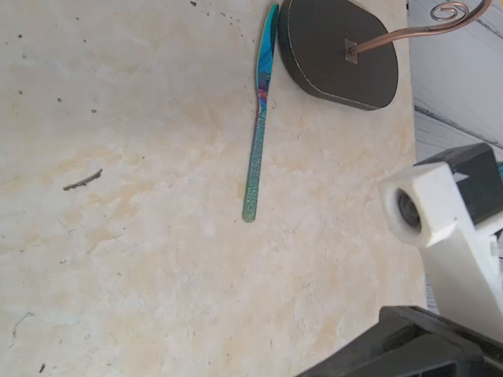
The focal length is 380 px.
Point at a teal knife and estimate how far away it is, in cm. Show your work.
Position in the image: (264, 65)
Endpoints: (246, 222), (271, 6)
Size in pixels = √((271 - 246)² + (222 - 6)²) = 217 px
Real size ≈ 21.9 cm
Distance from the camera = focal length · real size / size in pixels = 380 · 21.9 / 217 = 38.4 cm
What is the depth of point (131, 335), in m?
0.303
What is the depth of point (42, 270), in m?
0.263
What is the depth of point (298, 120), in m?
0.442
